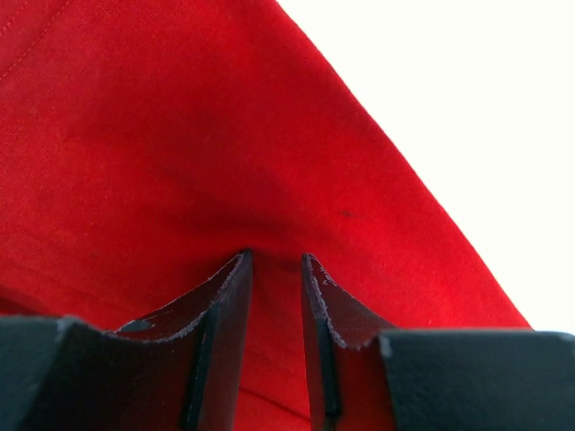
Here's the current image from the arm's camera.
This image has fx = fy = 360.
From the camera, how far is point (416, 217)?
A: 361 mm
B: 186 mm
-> B
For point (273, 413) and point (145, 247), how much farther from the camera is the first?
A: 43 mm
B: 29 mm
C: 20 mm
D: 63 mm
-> A
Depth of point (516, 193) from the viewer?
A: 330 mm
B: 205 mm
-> B
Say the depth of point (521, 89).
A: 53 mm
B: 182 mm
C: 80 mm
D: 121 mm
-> B
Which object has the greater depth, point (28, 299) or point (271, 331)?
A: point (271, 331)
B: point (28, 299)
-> A
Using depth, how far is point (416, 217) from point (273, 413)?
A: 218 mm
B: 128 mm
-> B
